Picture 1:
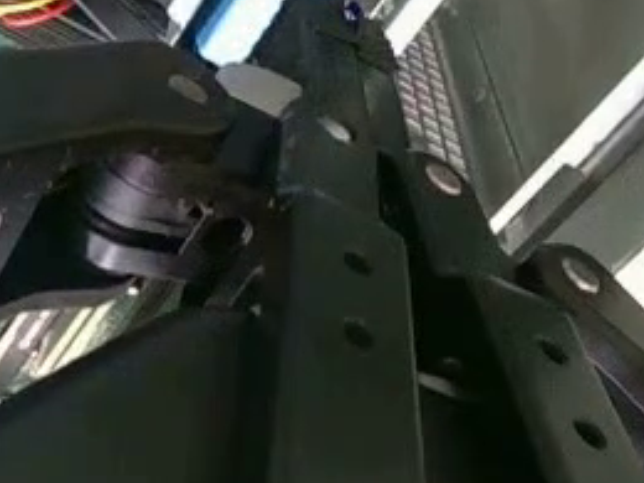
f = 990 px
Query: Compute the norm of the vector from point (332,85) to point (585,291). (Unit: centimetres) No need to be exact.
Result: My estimate is 4 centimeters.
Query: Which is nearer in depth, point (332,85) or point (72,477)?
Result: Should be point (72,477).
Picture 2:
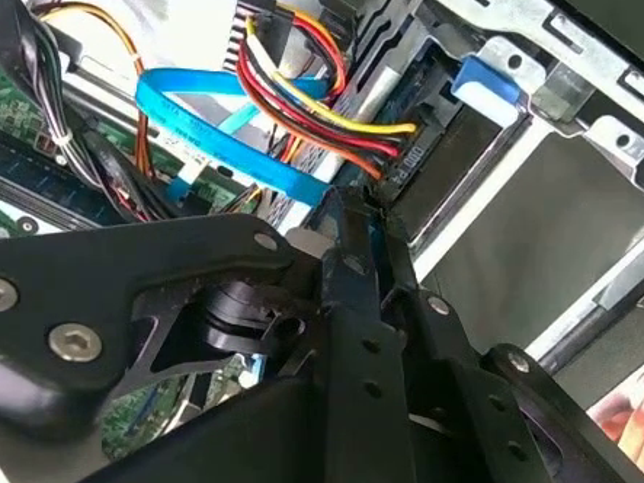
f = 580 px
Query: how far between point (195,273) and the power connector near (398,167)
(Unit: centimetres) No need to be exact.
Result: Around 7 centimeters, point to point.
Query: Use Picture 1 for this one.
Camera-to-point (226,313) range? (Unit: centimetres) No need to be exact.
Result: Close to 9 centimeters.
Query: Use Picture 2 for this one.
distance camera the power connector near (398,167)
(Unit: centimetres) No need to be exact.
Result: The power connector near (398,167) sits about 15 centimeters away.
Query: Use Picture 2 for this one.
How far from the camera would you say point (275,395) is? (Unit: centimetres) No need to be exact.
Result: The depth is 8 centimeters.
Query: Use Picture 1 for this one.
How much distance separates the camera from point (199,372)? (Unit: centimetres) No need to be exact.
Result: Somewhere near 8 centimeters.
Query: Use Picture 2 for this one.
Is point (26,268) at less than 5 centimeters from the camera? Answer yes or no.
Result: no
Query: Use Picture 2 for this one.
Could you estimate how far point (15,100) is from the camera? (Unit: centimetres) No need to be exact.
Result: About 29 centimeters from the camera.
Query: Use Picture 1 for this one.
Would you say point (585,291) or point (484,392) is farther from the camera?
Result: Point (585,291) is deeper.
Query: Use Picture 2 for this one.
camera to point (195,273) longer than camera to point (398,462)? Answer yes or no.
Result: yes
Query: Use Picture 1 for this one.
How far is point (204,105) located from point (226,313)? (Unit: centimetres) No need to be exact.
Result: Around 3 centimeters, point to point.
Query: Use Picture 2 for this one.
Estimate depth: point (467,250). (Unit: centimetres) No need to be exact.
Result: Its depth is about 28 centimeters.
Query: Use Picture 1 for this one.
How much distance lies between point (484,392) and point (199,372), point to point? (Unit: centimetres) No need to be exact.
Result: Around 3 centimeters.
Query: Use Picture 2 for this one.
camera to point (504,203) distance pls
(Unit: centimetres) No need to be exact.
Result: Its depth is about 27 centimeters.
